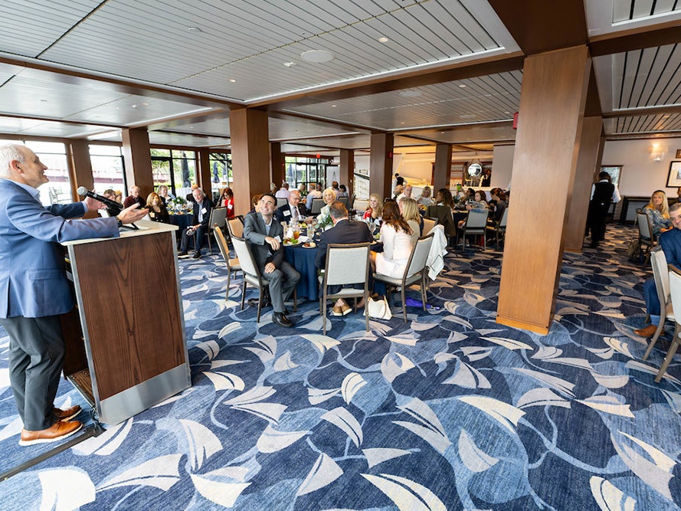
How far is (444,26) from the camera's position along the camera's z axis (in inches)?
122

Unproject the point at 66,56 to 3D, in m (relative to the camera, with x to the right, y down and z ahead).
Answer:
(-3.25, -2.37, 4.23)

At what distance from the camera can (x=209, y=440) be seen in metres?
2.19

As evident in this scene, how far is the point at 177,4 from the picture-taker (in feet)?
9.55

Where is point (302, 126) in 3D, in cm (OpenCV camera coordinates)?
(-107, -371, 985)

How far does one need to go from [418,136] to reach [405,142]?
2.10m

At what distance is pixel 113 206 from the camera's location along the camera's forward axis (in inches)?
89.2

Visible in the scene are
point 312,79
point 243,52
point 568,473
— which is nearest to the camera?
point 568,473

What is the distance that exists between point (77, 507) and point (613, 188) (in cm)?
1019

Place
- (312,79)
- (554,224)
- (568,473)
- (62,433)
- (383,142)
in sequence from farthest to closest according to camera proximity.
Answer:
1. (383,142)
2. (312,79)
3. (554,224)
4. (62,433)
5. (568,473)

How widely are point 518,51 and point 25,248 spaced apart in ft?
14.4

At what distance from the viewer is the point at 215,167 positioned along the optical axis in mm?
19881

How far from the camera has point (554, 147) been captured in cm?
318

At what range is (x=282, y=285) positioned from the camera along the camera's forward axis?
3.91 meters

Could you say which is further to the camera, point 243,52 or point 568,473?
point 243,52

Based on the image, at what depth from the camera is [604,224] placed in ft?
26.0

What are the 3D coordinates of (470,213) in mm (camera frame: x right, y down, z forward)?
(2667, -860, 6843)

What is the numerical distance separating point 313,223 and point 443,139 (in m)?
8.80

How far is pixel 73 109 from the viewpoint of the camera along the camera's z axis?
761 centimetres

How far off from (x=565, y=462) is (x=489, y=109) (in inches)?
265

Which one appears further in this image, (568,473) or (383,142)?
(383,142)

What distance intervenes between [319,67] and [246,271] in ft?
9.13
